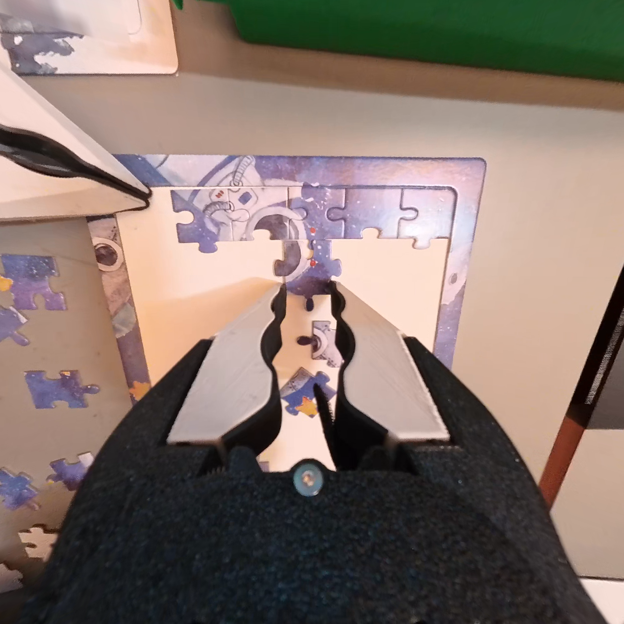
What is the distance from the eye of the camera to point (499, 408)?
19.3 cm

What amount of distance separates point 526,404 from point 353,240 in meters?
0.179

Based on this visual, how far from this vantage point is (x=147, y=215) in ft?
0.468

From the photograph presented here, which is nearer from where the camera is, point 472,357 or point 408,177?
point 408,177

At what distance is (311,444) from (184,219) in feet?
0.566

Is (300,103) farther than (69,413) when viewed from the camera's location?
No

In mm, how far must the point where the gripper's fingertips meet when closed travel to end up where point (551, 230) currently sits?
149

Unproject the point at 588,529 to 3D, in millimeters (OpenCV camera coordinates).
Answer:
(252, 198, 238)

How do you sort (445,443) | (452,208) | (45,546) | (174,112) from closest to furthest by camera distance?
(445,443), (174,112), (452,208), (45,546)

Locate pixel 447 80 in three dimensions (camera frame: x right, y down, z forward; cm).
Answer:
(6.8, -11.7, 13.2)

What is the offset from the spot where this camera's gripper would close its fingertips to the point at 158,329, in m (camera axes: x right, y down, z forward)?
(-0.094, 0.026, 0.009)

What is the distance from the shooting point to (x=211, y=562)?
4.1 cm

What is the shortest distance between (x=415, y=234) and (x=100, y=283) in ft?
0.609

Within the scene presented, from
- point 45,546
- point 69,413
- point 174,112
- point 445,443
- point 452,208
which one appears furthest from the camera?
point 45,546

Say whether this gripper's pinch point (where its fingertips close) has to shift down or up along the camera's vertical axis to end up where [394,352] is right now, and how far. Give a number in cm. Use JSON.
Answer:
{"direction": "down", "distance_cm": 2.9}

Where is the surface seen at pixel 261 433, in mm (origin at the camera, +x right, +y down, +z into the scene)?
(-14, 33, 71)

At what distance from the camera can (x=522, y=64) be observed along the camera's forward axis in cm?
12.5

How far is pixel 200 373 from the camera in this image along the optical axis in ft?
0.263

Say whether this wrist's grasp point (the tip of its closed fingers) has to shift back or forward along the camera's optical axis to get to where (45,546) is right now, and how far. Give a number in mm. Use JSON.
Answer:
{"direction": "forward", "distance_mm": 55}

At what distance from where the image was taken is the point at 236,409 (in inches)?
2.73

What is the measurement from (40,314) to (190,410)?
156 millimetres

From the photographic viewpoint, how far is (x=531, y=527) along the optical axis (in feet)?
0.158

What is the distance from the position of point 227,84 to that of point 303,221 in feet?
0.239

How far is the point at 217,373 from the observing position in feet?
0.263

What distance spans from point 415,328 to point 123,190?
178 millimetres

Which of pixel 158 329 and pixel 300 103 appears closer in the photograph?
pixel 300 103

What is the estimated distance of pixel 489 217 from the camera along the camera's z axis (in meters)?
0.153
